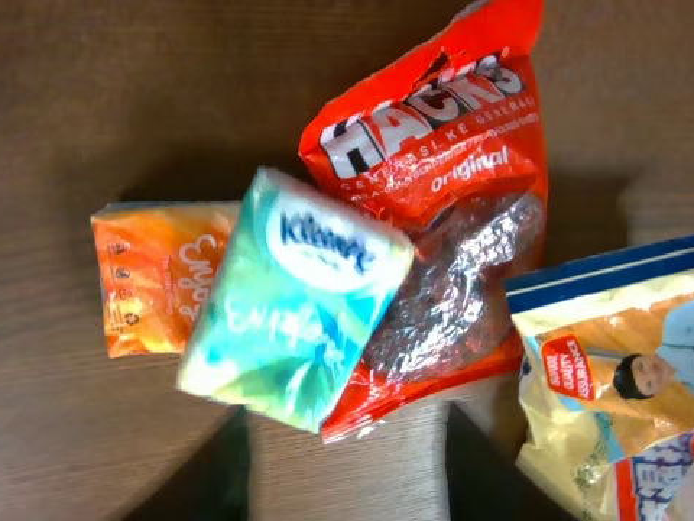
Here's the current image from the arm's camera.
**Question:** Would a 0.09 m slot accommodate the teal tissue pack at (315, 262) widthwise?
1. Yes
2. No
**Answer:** 1.

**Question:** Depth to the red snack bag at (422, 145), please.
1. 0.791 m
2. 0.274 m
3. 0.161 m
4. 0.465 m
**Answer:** 3.

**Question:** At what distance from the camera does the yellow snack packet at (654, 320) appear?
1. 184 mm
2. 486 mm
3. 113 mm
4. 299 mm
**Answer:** 1.

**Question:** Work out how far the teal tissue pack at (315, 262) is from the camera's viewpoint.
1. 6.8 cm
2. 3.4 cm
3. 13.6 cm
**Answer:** 3.

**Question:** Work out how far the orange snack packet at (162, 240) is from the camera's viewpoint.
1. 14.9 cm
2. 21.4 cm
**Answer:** 1.

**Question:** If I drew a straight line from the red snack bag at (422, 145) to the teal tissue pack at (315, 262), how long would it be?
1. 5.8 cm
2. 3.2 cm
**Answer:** 1.

